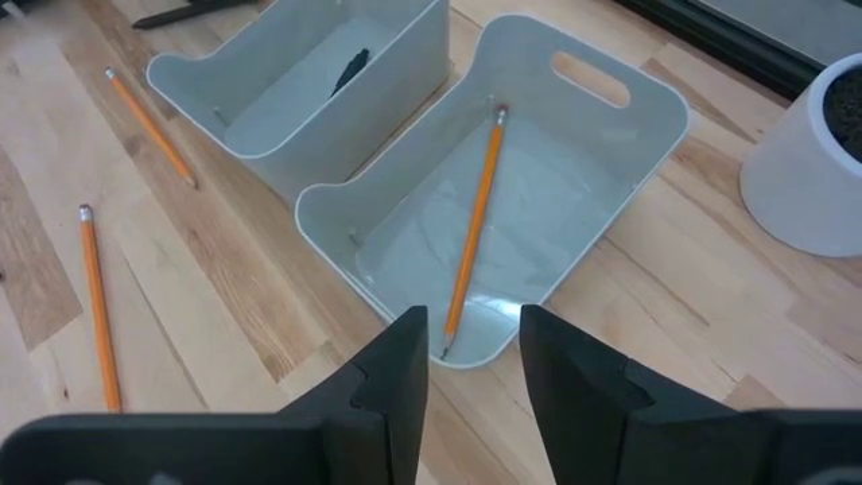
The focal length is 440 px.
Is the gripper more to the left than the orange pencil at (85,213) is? No
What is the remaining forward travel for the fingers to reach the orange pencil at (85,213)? Roughly 0.245m
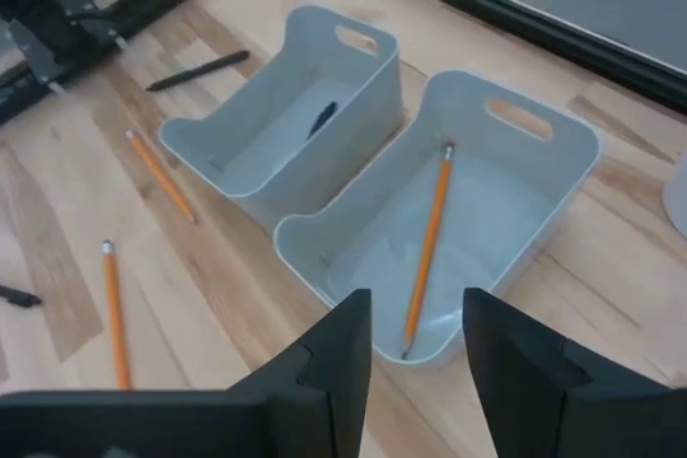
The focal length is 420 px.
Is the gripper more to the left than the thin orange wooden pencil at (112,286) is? No
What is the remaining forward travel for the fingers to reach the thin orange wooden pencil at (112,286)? Roughly 0.246m
